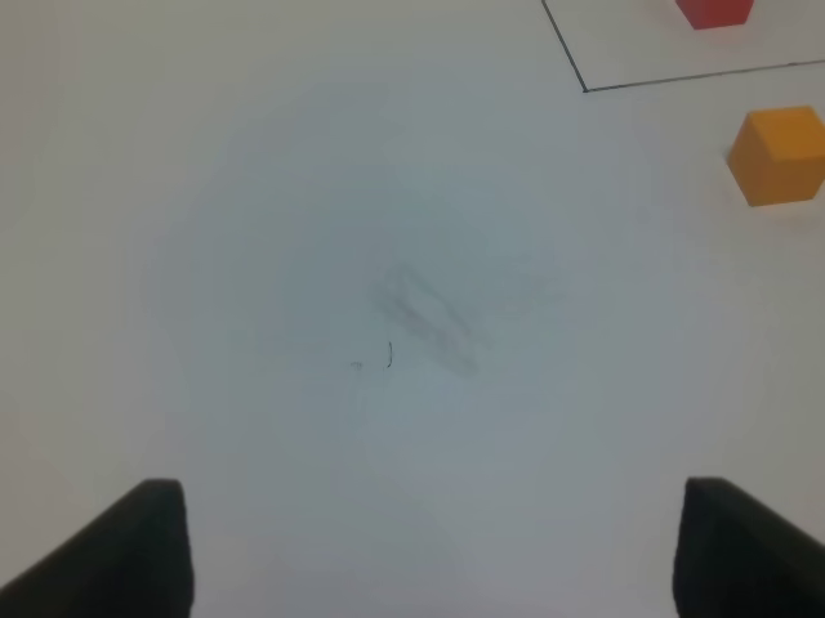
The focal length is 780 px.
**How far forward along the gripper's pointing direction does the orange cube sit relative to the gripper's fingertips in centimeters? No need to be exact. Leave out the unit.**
34

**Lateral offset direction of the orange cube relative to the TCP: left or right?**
right

